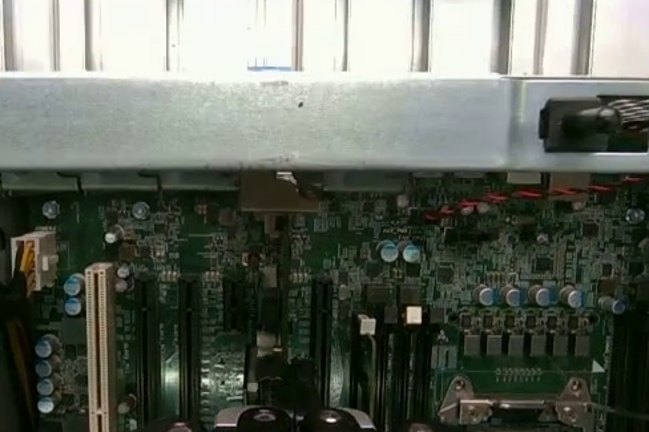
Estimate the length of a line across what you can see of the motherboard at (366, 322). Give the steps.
True size ≈ 27.3 cm
Edge pixels: (34, 317), (613, 326)
Apparent size = √((613 − 34)² + (326 − 317)²) = 579 px
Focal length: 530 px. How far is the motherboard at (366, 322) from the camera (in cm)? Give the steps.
Distance from the camera = focal length × true size / apparent size = 530 × 27.3 / 579 = 25.0 cm
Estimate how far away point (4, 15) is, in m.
0.248
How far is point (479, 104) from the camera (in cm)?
8.9
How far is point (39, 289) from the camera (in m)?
0.223
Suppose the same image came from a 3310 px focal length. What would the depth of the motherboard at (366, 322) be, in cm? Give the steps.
Distance from the camera = focal length × true size / apparent size = 3310 × 27.3 / 579 = 156.1 cm
